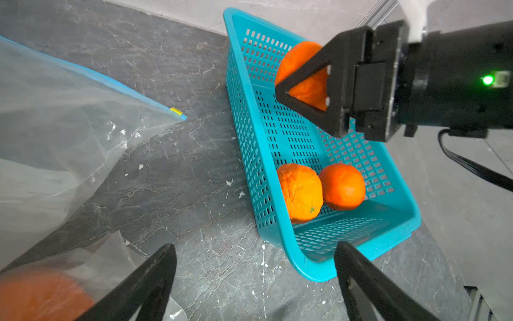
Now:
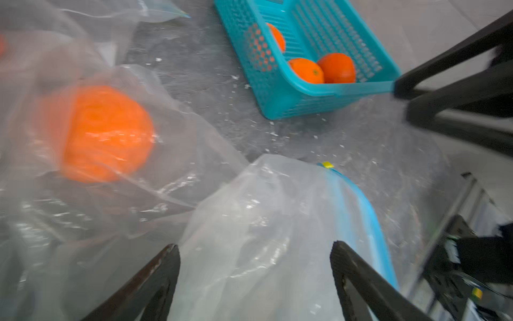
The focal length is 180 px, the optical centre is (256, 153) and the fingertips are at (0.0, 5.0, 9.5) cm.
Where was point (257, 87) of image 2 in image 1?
[255, 198]
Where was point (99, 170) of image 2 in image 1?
out of view
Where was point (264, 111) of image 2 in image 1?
[258, 229]
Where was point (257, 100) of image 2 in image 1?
[253, 215]
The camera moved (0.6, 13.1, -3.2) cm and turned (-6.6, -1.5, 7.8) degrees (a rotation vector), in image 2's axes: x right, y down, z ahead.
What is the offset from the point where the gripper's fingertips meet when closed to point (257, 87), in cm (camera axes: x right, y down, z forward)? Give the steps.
Match in image 1: (255, 198)
Lens distortion: small
Corrected for the turn = (255, 198) rotated by (6.6, 1.5, -7.8) degrees = (264, 176)
Disparity in y = 176 - 87 = 89 px
Pixels from centre = 176 - 153 = 23 px
Depth = (focal length * move down - pixels from centre * move ahead) / disparity = (180 * 13.1 - 23 * (-3.2)) / 89 = (2358 - (-73.6)) / 89 = 2431.6 / 89 = 27.3 cm
Right of the camera ~ 0.3 cm
Down from the camera ~ -9.4 cm
From the fingertips = (right, down, depth) - fingertips = (0.3, -9.4, 27.3) - (0.0, 5.0, 9.5) = (0.3, -14.4, 17.8) cm
Between the fingers? no
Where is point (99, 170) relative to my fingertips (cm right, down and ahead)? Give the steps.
Match in image 1: out of view, so can't triangulate
Depth ~ 14.4 cm
Right of the camera = (x - centre x) * depth / focal length = (99 - 256) * 14.4 / 180 = -12.6 cm
Down from the camera = (y - centre y) * depth / focal length = (170 - 153) * 14.4 / 180 = 1.4 cm
From the fingertips = (right, down, depth) - fingertips = (-12.6, 1.4, 14.4) - (0.0, 5.0, 9.5) = (-12.6, -3.6, 4.9) cm
Between the fingers? no
